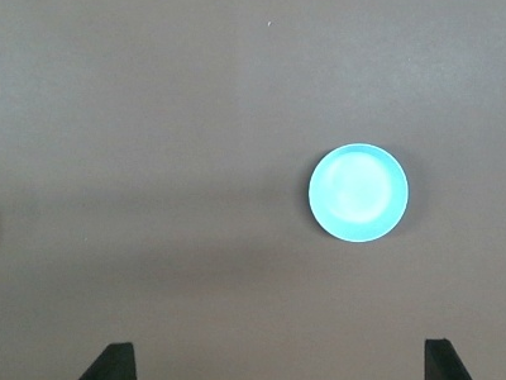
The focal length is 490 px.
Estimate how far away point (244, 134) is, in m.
0.632
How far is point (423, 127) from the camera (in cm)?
62.7
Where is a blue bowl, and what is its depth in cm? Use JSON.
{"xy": [358, 184], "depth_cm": 62.7}
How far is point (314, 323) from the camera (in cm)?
65.8
